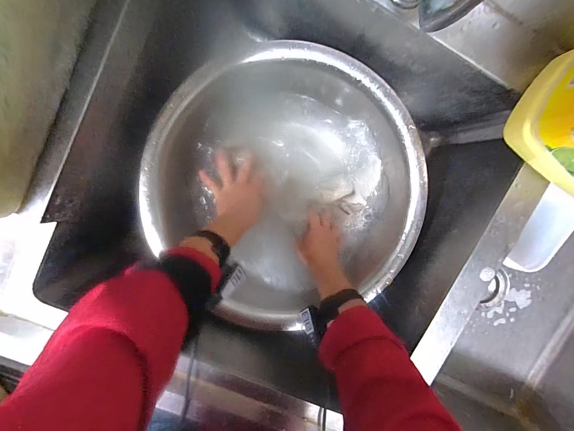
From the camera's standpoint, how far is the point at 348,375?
12.69 inches

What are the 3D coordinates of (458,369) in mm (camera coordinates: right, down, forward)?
(449, 403, 711)

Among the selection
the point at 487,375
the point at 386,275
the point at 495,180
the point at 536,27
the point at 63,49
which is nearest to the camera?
the point at 63,49

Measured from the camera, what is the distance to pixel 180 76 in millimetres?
413

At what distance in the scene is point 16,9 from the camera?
210mm

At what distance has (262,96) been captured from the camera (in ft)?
1.73

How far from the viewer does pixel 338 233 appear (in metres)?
0.58

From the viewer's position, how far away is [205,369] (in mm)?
379

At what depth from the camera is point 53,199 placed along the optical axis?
0.31 m

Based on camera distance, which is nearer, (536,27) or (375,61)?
(536,27)

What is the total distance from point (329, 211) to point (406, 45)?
1.012ft

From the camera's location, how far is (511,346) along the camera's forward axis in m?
0.72

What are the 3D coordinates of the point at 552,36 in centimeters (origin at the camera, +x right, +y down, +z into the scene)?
(32.2, -21.6, 32.9)

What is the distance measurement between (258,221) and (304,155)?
0.16m

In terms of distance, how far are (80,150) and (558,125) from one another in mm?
549

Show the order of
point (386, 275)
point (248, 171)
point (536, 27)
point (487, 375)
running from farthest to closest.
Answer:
point (487, 375)
point (248, 171)
point (386, 275)
point (536, 27)

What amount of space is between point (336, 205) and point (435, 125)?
0.26 metres

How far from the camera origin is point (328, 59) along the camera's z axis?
1.391 ft

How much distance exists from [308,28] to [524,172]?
0.40 meters

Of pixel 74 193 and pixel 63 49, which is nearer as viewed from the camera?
pixel 63 49

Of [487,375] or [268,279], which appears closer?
[268,279]

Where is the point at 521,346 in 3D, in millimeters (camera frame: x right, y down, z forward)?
(622, 347, 720)

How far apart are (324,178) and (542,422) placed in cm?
81.9
